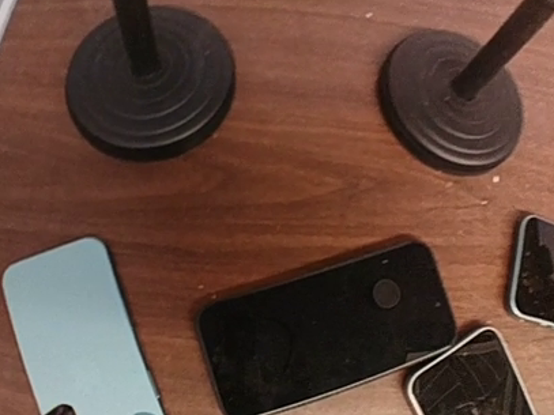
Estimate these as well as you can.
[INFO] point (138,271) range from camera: 25.6 centimeters
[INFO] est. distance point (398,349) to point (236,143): 15.9 centimeters
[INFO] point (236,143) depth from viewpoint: 28.3 centimeters
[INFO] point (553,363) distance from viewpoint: 26.7 centimeters
